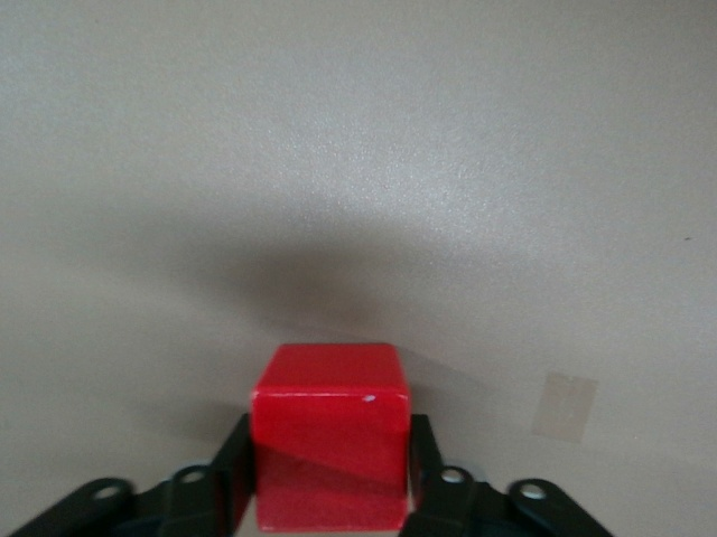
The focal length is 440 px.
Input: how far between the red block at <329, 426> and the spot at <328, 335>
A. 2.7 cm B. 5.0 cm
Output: B
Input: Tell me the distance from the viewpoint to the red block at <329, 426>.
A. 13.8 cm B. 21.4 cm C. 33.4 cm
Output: A
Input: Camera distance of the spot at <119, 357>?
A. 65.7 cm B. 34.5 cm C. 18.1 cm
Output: C
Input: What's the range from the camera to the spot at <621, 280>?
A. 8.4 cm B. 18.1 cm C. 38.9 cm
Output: B
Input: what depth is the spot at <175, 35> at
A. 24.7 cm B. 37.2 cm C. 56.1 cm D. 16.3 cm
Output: D
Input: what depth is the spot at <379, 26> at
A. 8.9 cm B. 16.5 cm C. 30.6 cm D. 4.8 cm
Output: B
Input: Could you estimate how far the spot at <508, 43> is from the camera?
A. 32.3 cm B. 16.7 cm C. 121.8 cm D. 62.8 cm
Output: B
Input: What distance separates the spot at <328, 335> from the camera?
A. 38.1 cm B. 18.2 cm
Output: B
